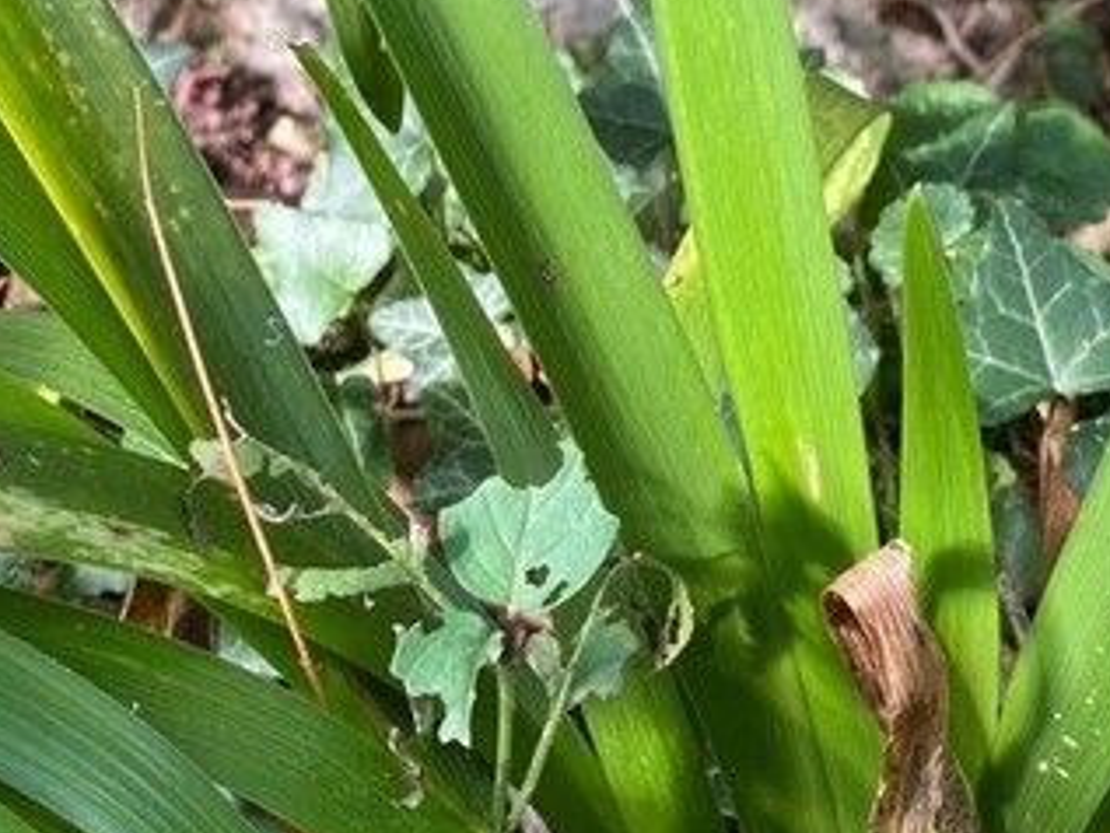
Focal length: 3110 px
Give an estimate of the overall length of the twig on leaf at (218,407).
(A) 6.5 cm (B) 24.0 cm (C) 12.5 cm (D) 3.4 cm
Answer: C
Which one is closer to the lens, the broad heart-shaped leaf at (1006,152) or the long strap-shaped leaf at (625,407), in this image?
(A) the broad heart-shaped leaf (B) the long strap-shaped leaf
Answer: B
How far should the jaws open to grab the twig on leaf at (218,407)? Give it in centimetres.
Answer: 0.3 cm.
